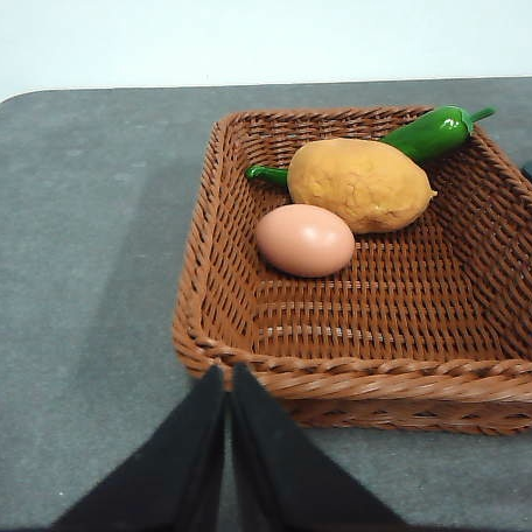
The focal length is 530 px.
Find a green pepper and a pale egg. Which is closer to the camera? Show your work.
Green pepper: at (435, 131), depth ≈ 37.2 cm
Pale egg: at (306, 239), depth ≈ 30.4 cm
Depths: 30.4 < 37.2
Answer: pale egg
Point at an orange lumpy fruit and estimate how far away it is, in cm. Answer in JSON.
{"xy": [361, 182], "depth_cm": 32.9}
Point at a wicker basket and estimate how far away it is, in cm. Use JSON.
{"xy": [231, 312], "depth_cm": 27.0}
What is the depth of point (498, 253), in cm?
30.4
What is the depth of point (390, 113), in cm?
42.2
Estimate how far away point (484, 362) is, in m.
0.195
